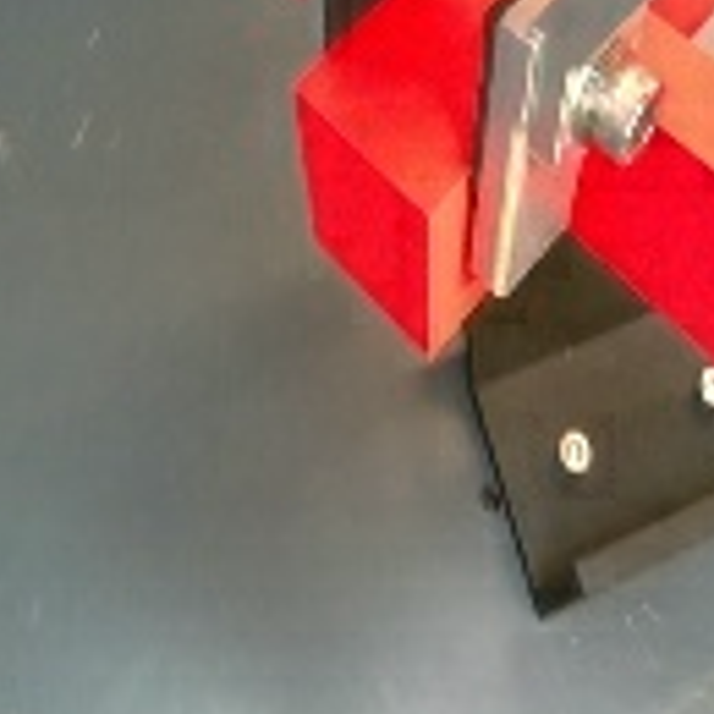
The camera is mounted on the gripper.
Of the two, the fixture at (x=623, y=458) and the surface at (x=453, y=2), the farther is the fixture at (x=623, y=458).
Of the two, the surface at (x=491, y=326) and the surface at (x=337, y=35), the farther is the surface at (x=491, y=326).
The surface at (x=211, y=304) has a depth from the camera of 11.2 in.
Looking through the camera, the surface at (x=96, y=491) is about 10.5 in away.
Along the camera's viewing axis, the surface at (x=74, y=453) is 10.6 in out.
